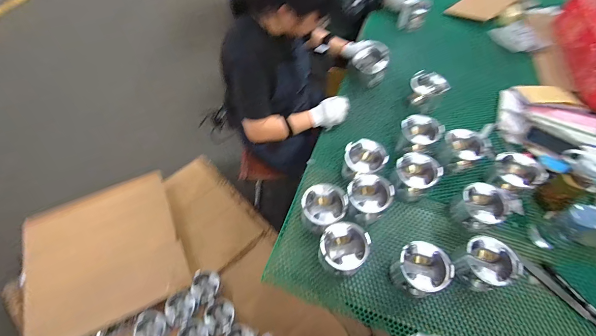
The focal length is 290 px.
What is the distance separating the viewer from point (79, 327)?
107.7cm

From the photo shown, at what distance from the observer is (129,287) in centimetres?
118.1

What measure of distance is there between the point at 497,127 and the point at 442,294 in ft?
2.183

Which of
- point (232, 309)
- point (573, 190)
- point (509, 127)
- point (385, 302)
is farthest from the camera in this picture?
point (232, 309)

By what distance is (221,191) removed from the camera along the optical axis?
1.489 m

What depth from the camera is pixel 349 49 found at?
3.765ft

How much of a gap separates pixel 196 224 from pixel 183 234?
6.9 cm

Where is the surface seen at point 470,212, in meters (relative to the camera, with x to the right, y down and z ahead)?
(0.448, 0.114, 0.744)

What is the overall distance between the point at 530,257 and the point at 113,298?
144.8 centimetres

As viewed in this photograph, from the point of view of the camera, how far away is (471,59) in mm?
1350

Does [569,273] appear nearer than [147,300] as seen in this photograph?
Yes

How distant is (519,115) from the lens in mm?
1040

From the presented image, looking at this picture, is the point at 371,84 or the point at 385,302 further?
the point at 371,84

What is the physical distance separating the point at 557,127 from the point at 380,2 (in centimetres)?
99.7

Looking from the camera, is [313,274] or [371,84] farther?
[371,84]

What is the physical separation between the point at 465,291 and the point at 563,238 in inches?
12.85

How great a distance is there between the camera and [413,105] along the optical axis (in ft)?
3.406

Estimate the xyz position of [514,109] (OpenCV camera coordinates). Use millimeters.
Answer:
(790, -213, 1048)

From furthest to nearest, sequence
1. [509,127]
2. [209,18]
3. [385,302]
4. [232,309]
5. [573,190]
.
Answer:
[209,18]
[232,309]
[509,127]
[573,190]
[385,302]

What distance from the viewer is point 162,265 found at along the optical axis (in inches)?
48.10

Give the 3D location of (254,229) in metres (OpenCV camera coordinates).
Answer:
(-0.218, 0.310, 1.442)

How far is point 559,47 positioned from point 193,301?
197.6cm

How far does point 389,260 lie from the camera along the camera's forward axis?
2.506 feet
